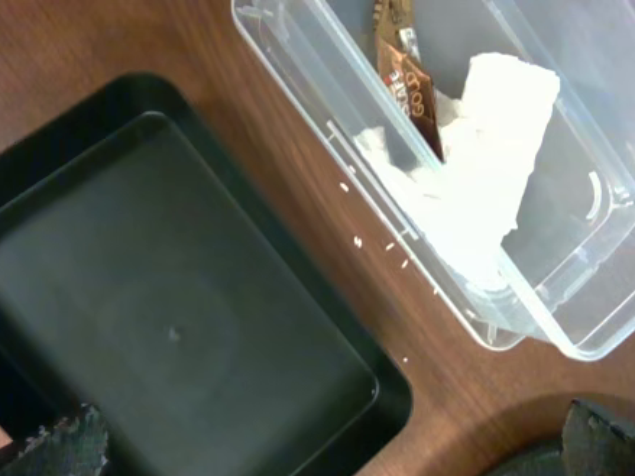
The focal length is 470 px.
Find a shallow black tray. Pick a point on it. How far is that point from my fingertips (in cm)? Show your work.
Where the fingertips would meet: pixel (333, 428), depth ≈ 9.5 cm
Shallow black tray: pixel (97, 275), depth ≈ 29.7 cm
Ahead = object depth - fingertip depth = 29.7 - 9.5 = 20.2 cm
Right of the fingertips ≈ -15.2 cm
Down from the fingertips ≈ -2.5 cm
Total distance = √(ahead² + right² + down²) = √(20.2² + (-15.2)² + (-2.5)²) = 25.4 cm
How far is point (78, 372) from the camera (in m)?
0.293
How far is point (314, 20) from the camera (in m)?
0.260
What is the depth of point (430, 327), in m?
0.348
